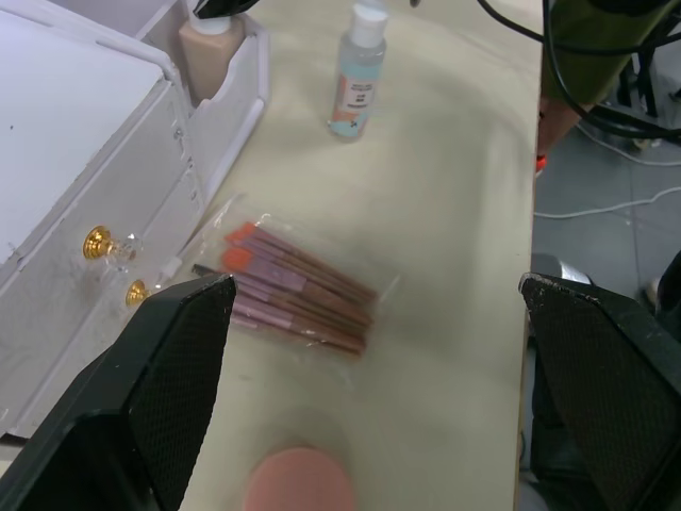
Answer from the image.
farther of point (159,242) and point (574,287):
point (159,242)
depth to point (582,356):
3.0 inches
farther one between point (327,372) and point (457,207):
point (457,207)
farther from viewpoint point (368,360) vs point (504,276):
point (504,276)
